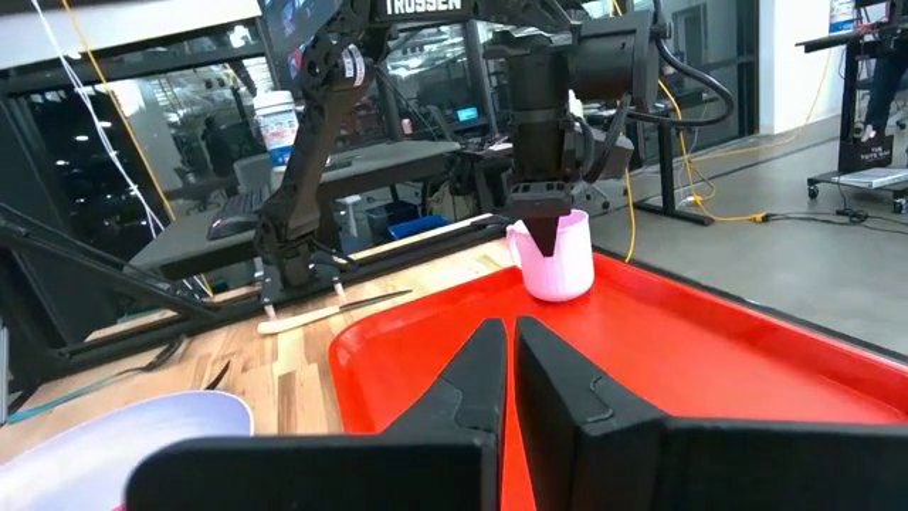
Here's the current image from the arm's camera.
**Question:** How far away from the fingertips is the cup at (558, 259), in inches? Just the number.
**Answer:** 16.5

